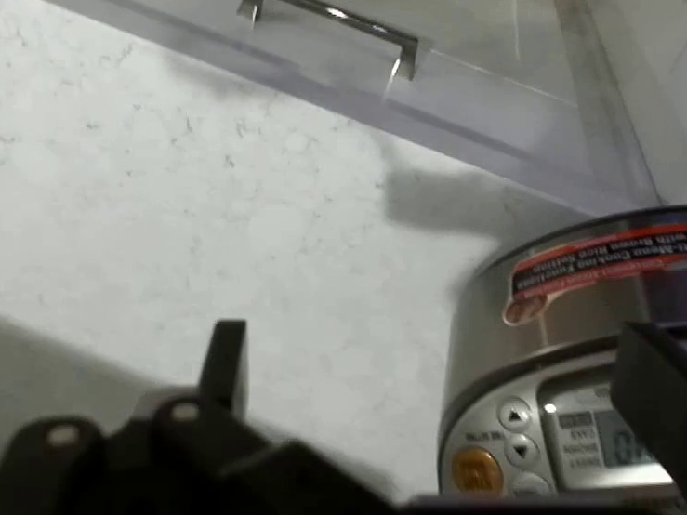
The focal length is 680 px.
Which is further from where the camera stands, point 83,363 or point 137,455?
point 83,363

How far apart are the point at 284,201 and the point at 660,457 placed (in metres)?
0.334

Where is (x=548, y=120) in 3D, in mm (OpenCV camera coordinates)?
(160, -108, 550)

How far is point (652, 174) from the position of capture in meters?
0.525

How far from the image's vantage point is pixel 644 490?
0.923 feet

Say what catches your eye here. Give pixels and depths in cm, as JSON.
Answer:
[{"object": "display", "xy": [599, 442], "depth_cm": 29.0}]

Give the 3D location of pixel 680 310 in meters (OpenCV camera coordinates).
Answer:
(0.142, 0.022, 0.299)

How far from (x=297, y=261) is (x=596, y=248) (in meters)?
0.202

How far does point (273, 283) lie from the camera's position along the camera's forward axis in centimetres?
48.8

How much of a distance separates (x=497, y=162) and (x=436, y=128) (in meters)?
0.045

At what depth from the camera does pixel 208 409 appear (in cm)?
11.5

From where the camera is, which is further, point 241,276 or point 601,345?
point 241,276

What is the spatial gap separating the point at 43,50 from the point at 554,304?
0.342 m

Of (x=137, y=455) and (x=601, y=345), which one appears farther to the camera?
(x=601, y=345)

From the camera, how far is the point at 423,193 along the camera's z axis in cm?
42.8

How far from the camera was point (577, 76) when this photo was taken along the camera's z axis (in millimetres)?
733

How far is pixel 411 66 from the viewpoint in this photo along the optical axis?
52.8 cm

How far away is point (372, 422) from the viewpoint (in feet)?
1.810
